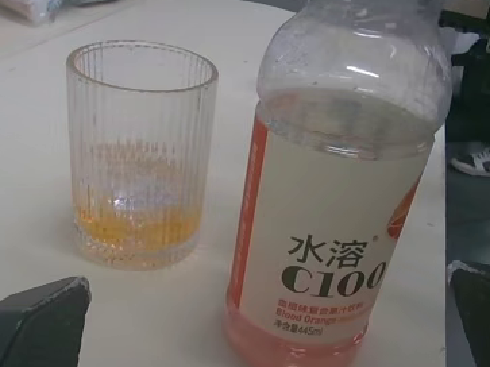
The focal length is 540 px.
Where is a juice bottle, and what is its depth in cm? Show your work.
Pixel: (354, 87)
Endpoints: (253, 131), (427, 156)
Size in pixels = √((427 - 253)² + (156 - 131)²) = 176 px
True size ≈ 5.9 cm
Distance from the camera = focal length × true size / size in pixels = 540 × 5.9 / 176 = 18.1 cm
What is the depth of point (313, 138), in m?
0.173
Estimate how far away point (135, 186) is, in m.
0.245
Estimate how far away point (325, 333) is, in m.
0.215
